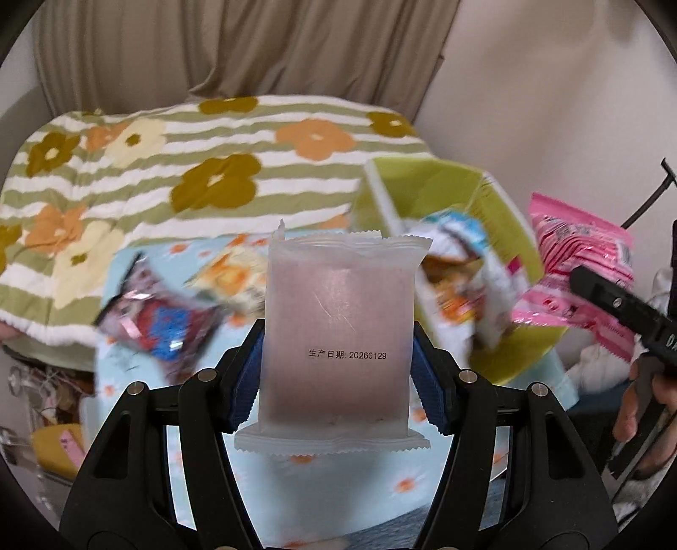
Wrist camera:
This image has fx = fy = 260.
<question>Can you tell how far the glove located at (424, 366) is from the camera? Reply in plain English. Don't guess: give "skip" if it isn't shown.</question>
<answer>skip</answer>
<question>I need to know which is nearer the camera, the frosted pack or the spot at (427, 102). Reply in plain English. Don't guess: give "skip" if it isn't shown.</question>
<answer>The frosted pack is nearer.</answer>
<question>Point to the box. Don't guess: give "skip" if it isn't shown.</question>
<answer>(504, 220)</answer>
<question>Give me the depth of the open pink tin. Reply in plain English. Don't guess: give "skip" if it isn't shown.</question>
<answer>skip</answer>
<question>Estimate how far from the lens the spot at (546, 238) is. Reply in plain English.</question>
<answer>0.149 m or so.</answer>
